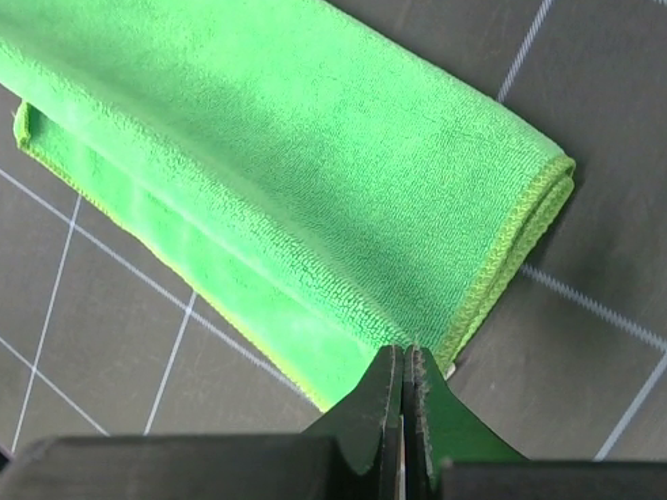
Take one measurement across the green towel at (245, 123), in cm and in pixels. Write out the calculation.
Physical size: about 14.9 cm
Edges: (155, 253), (328, 6)
Size in pixels = sqrt((328 - 155)^2 + (253 - 6)^2) = 302 px
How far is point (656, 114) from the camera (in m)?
0.190
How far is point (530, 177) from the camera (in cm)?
19.1
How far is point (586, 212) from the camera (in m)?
0.204
